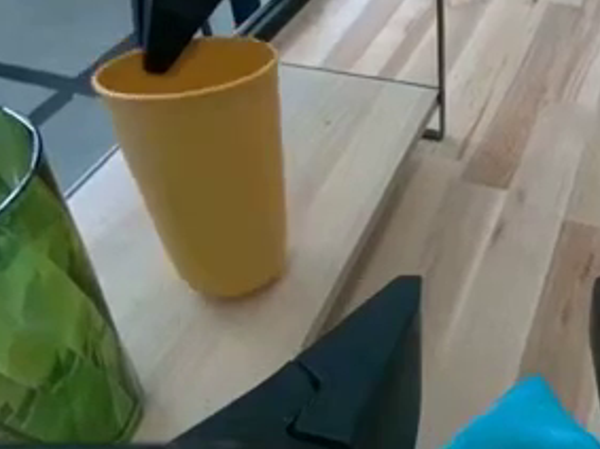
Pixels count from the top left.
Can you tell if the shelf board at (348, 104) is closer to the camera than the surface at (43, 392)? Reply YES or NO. NO
